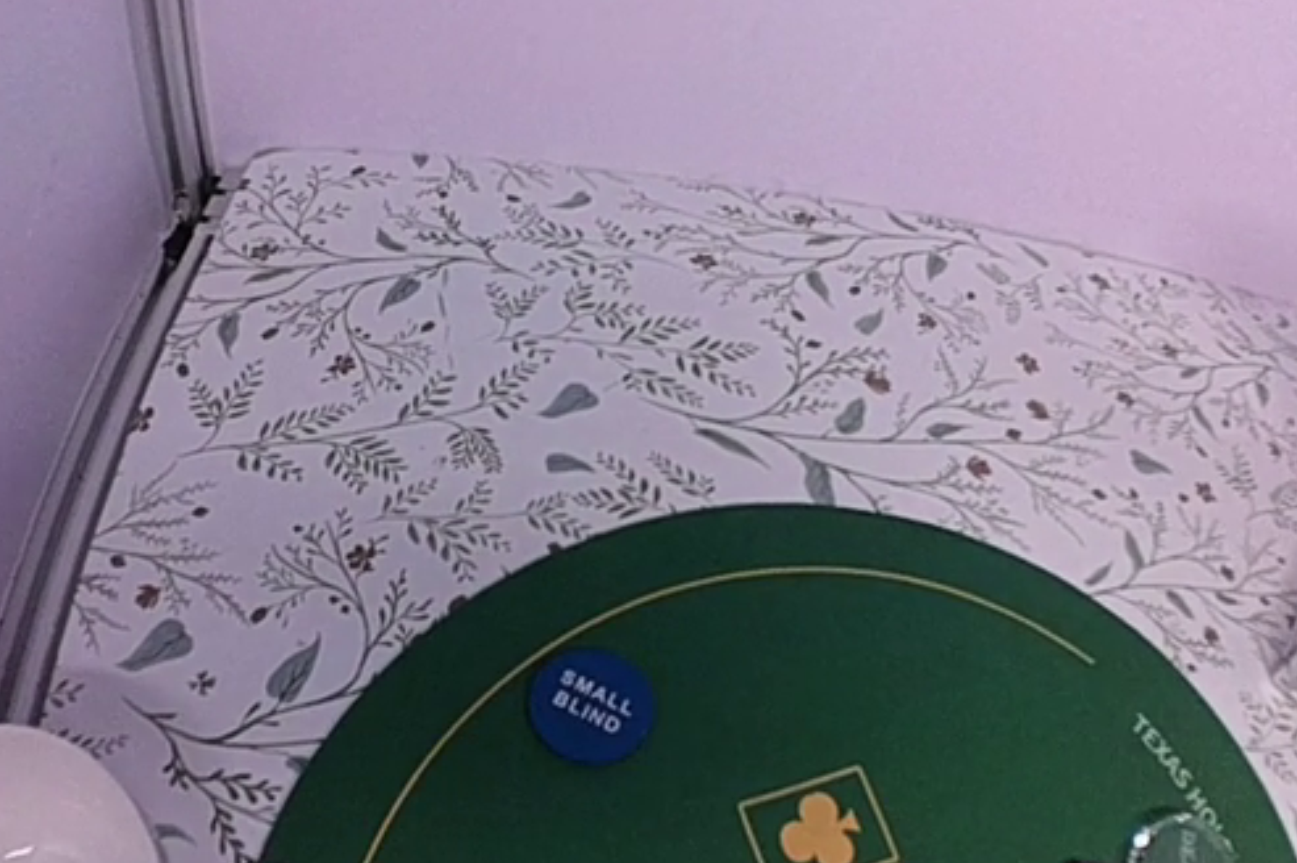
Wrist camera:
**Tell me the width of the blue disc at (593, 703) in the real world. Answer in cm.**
I'd put it at 4.9 cm.

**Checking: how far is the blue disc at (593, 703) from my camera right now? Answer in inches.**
The camera is 13.5 in from the blue disc at (593, 703).

